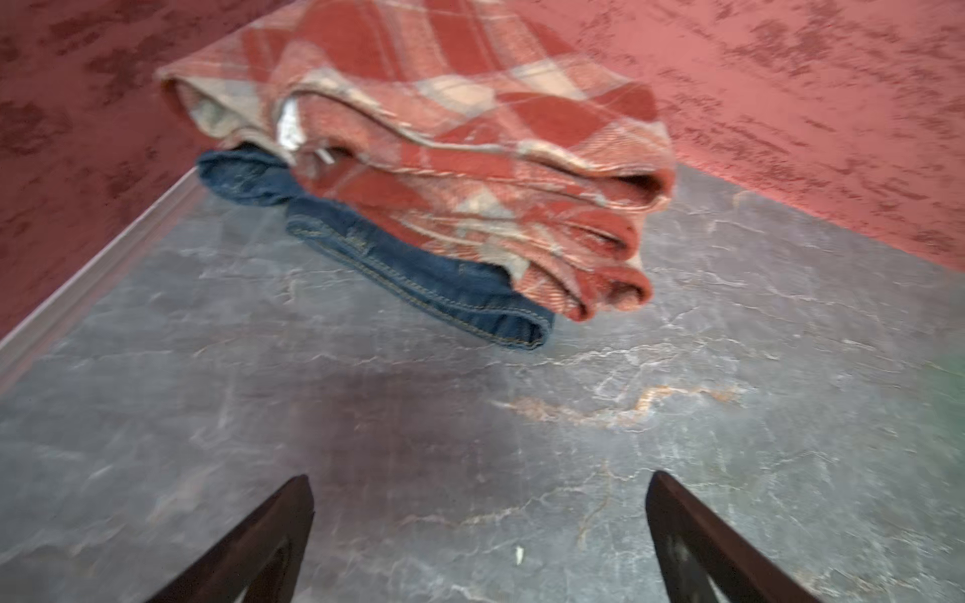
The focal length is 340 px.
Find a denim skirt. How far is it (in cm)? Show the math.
Location: (427, 282)
Edges: (198, 159), (550, 332)
Apparent size = sqrt((550 - 198)^2 + (332 - 159)^2) = 392 px
Actual size: about 21.4 cm
Depth = focal length * actual size / apparent size = 340 * 21.4 / 392 = 18.6 cm
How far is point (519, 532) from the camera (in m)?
0.163
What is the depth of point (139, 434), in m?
0.148
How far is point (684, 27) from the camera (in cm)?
30.7
